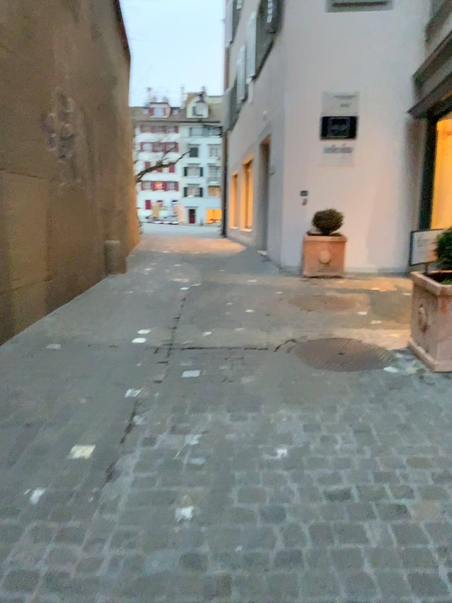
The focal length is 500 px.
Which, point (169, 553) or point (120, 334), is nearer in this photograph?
point (169, 553)

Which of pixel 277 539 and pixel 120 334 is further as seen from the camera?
pixel 120 334

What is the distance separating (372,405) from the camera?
2.66m

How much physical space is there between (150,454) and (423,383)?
64.5 inches

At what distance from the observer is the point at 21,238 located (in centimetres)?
380

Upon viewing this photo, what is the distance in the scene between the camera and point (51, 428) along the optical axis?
2402mm

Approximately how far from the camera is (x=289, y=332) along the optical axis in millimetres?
3928

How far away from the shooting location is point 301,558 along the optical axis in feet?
5.21

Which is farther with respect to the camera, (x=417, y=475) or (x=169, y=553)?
(x=417, y=475)

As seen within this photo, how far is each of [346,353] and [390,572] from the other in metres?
2.00

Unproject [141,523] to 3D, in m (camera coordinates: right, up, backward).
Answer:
(-0.30, -0.81, -1.78)

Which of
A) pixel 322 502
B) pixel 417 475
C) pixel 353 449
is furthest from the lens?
pixel 353 449

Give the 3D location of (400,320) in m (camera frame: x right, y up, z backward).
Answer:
(1.51, -0.22, -4.30)

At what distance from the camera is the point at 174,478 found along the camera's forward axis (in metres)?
2.04

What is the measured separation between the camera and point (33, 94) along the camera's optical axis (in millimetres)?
4000

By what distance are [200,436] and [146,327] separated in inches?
71.8

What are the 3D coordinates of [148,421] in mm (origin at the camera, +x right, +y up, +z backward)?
(-388, -640, -2518)

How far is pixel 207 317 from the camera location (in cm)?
433

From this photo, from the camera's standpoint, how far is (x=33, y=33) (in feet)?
13.4

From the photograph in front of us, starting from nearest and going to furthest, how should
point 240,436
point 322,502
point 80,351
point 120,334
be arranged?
point 322,502, point 240,436, point 80,351, point 120,334

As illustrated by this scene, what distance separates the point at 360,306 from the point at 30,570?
380 cm

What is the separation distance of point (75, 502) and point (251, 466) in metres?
0.72

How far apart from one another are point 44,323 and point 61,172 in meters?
1.46
